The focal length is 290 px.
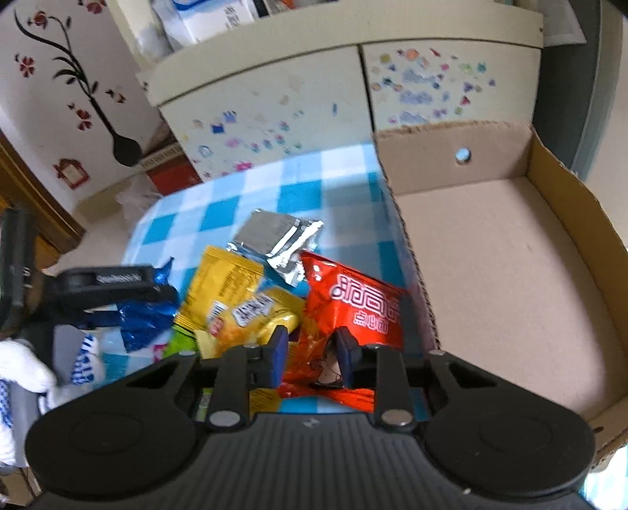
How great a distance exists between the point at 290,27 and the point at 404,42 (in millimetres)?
131

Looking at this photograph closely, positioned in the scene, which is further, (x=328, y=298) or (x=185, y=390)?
(x=328, y=298)

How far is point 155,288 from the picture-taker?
8.29 inches

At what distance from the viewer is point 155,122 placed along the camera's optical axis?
0.77 m

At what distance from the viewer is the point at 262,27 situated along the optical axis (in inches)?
9.50

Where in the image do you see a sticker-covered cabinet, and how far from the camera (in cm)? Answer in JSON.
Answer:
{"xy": [294, 106], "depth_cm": 33.0}

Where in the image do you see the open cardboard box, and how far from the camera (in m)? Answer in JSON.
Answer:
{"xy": [510, 255], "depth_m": 0.221}

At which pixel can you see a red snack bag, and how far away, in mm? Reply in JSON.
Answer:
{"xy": [353, 298], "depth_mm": 178}

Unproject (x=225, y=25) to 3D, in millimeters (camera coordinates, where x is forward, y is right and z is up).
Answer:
(251, -102, 286)

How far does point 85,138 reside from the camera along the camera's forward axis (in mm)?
758

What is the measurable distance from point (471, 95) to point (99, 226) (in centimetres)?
135.4

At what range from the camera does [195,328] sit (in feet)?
0.80

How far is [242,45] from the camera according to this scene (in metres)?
0.26

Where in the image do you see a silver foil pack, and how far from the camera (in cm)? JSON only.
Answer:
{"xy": [275, 235], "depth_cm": 27.7}

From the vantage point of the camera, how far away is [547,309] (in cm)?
18.3

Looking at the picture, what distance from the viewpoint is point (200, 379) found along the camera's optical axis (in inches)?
3.29

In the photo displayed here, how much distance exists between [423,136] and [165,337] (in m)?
0.33

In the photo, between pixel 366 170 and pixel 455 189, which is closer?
pixel 455 189

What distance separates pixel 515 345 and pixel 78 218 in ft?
4.93

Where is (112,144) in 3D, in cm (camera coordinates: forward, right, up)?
(80.8, -71.9, 43.2)

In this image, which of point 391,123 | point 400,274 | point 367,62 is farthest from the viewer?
point 391,123
